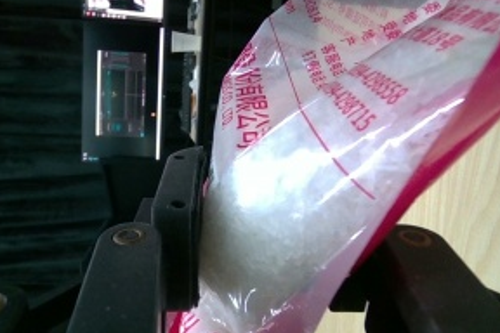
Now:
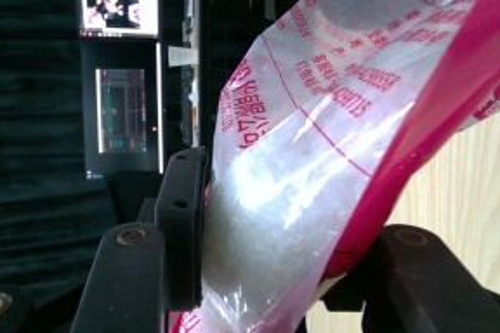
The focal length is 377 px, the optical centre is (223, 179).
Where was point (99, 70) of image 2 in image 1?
[101, 51]
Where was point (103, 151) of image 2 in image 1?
[100, 134]
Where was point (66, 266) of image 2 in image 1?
[58, 247]
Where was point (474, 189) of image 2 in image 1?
[465, 187]
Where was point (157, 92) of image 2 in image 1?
[158, 78]
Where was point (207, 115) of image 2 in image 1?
[207, 103]
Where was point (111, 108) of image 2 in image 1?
[111, 91]
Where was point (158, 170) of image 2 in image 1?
[155, 157]
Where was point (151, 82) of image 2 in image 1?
[153, 67]
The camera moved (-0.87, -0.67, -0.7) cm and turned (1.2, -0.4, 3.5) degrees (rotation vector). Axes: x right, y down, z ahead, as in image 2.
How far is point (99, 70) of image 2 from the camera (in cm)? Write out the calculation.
In image 1: (101, 51)
Lens distortion: small
Corrected for the turn = (101, 51) rotated by (-1.2, 0.4, -3.5) degrees = (97, 68)
Shift in x = 97 - 99 = -2 px, too small to triangulate
Depth by eye ≈ 171.2 cm
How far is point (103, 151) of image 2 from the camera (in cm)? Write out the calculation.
In image 1: (100, 134)
Lens distortion: small
Corrected for the turn = (100, 134) rotated by (-1.2, 0.4, -3.5) degrees = (101, 150)
Shift in x = 101 - 103 = -2 px, too small to triangulate
Depth by eye ≈ 178.1 cm
